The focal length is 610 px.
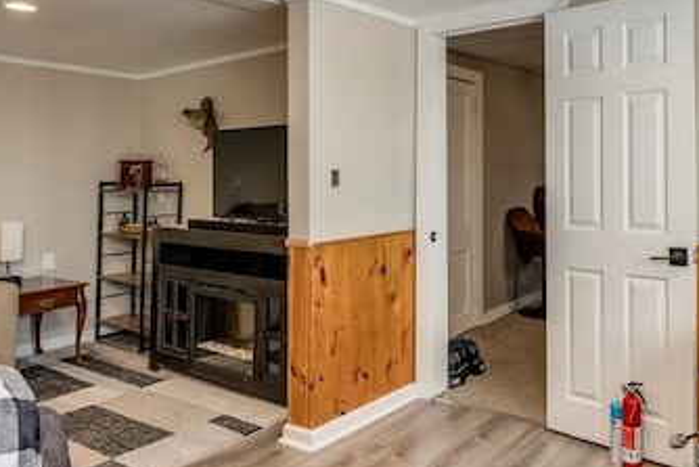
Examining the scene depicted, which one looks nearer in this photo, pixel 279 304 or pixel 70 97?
pixel 279 304

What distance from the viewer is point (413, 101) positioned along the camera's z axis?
354 cm

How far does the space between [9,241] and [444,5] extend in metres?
3.50

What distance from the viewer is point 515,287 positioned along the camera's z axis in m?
5.65

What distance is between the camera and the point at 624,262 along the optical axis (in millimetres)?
2628

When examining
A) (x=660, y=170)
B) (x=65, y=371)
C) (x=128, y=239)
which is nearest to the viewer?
(x=660, y=170)

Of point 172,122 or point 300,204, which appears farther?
point 172,122

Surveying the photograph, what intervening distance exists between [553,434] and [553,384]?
0.25m

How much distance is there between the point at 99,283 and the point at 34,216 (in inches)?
28.1

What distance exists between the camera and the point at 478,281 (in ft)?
16.9

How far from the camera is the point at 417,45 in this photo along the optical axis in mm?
3505

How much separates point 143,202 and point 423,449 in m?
3.42

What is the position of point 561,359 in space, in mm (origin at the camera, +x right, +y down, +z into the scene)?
(1055, 616, 2951)

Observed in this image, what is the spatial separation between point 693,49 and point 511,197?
127 inches

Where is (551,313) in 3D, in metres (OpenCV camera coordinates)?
(1.02, 0.40, 2.98)

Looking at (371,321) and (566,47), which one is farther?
(371,321)

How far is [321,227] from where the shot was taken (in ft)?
10.1

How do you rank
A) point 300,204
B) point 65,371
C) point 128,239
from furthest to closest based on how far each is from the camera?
point 128,239 > point 65,371 > point 300,204

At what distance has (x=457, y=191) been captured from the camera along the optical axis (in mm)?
4817

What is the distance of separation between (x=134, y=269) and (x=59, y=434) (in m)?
4.25

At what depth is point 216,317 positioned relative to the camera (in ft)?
14.5

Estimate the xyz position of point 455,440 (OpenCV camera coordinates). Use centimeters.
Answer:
(54, 101, 307)

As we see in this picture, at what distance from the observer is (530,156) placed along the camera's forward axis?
5.81m
